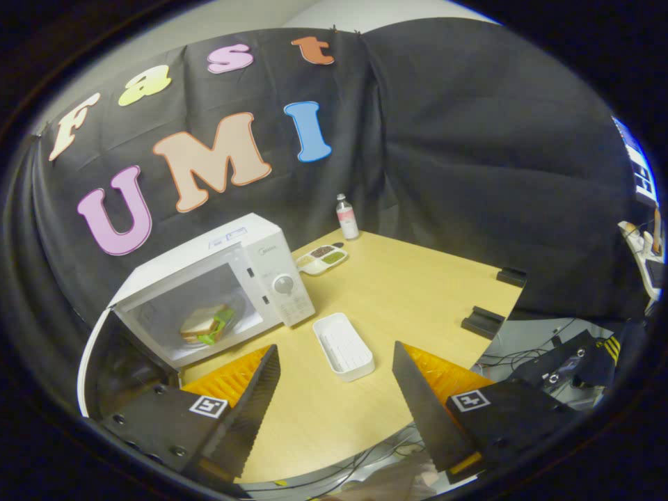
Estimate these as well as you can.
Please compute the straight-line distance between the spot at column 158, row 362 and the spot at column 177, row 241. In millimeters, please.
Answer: 476
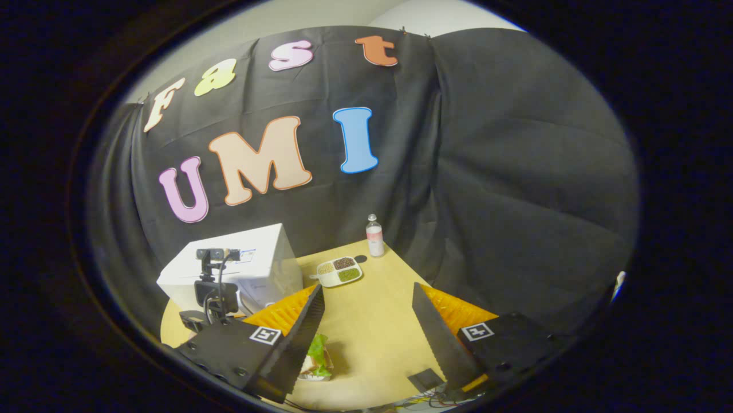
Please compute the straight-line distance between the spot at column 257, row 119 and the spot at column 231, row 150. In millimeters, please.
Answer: 163
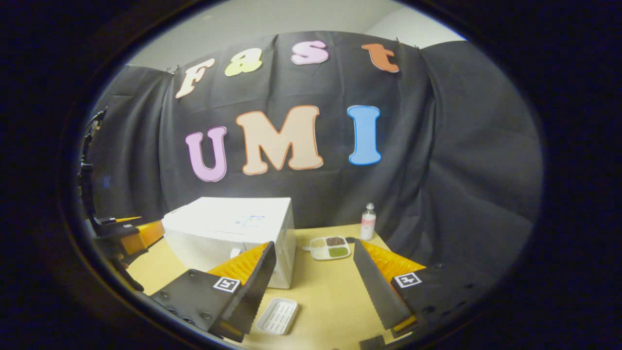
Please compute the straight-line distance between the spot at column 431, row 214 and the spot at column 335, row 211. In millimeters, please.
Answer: 561
